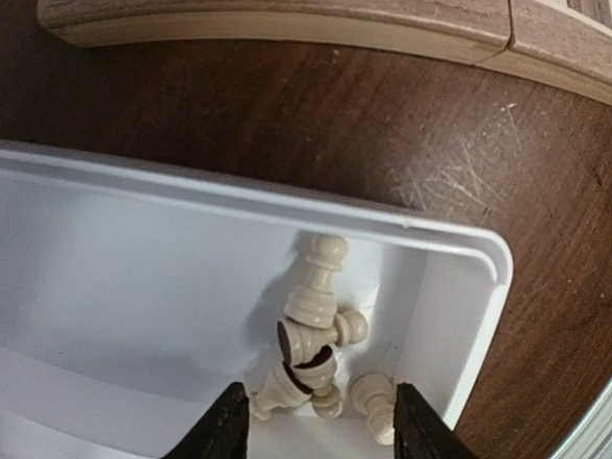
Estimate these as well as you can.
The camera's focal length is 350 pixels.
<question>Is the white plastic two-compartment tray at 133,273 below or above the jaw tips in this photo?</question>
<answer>above</answer>
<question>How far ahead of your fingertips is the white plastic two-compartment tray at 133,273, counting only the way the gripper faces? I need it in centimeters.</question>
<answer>2.3</answer>
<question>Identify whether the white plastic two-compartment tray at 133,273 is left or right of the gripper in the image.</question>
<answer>left</answer>
